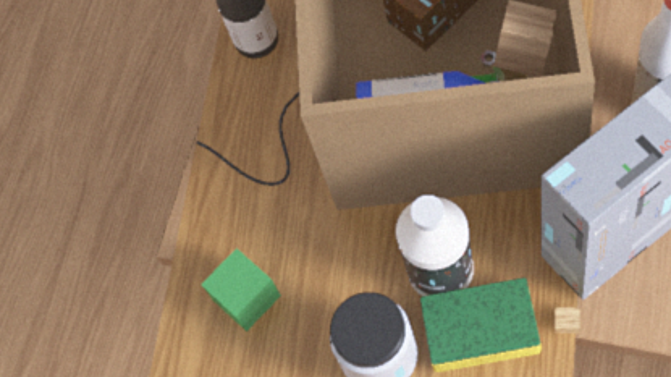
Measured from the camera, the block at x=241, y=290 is 4 ft away.
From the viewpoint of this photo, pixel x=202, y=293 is 4 ft away.
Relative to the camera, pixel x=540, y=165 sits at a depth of 4 ft.
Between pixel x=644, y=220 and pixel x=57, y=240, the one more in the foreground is pixel x=644, y=220.
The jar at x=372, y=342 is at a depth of 4 ft.
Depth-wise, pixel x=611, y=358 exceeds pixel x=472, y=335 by 2 ft.
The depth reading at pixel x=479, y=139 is 4 ft.
